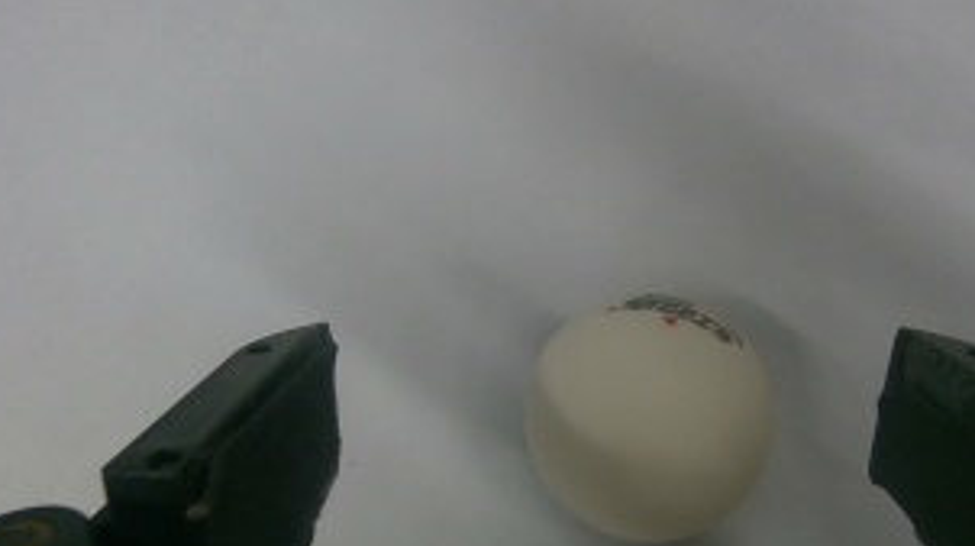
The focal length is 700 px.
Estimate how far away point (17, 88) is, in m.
0.157
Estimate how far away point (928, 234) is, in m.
0.131
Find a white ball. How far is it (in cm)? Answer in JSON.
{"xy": [647, 421], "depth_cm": 9.9}
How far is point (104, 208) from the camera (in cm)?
15.2
